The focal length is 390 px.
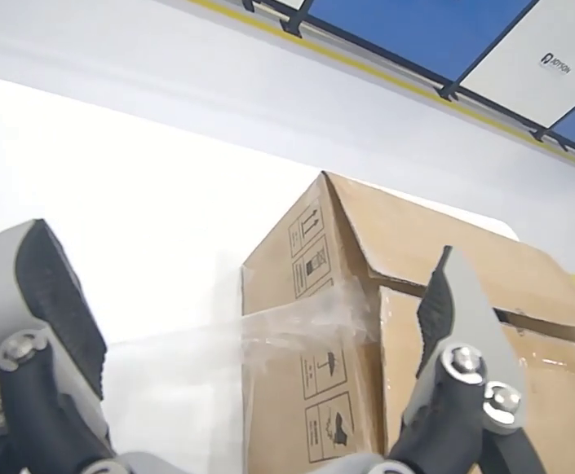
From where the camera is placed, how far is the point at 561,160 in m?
3.827

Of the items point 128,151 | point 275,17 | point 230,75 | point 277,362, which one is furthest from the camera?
point 275,17

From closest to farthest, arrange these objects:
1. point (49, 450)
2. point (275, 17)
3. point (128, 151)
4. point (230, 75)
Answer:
point (49, 450) → point (128, 151) → point (230, 75) → point (275, 17)

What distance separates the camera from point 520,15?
104.87 inches

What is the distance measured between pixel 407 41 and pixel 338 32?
1.706ft

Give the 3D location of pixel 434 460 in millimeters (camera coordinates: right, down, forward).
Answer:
(26, 39, 70)

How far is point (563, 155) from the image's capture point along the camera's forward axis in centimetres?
398.6

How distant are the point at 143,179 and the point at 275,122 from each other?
1.340m

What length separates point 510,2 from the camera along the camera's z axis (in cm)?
256.7

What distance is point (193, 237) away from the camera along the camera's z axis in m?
0.426

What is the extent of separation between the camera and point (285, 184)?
1.844ft

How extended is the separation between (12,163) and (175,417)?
291 millimetres

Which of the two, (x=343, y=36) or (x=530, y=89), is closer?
(x=343, y=36)

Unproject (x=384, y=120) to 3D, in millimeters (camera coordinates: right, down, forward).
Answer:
(563, -681, 2309)

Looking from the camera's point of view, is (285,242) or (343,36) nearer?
(285,242)

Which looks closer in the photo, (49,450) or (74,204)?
(49,450)

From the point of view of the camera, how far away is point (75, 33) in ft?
4.339

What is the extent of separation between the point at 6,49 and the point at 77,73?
0.219 meters

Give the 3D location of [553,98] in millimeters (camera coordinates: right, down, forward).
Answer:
(2262, -1178, 3410)

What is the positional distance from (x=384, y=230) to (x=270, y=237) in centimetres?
12.1

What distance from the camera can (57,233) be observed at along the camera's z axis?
1.132ft

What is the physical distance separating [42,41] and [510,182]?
2.840 m

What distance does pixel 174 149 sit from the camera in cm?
48.2
